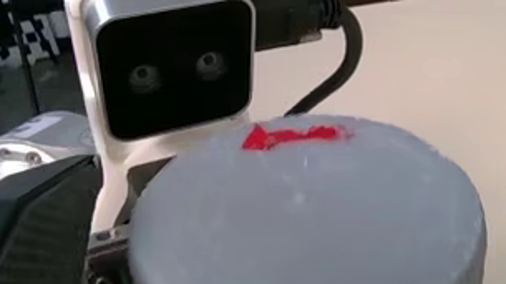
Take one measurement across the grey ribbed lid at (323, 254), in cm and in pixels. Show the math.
Actual span ≈ 4.8 cm
Endpoints: (130, 254), (483, 254)
Apparent span = 483 - 130 = 353 px
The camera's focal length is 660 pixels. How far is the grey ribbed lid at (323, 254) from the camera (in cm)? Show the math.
Distance from the camera = focal length × actual span / apparent span = 660 × 4.8 / 353 = 9.0 cm
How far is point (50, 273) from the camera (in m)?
0.079
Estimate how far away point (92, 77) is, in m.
0.160
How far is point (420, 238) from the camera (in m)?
0.086
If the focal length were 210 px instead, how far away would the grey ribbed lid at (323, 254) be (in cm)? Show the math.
Distance from the camera = focal length × actual span / apparent span = 210 × 4.8 / 353 = 2.9 cm
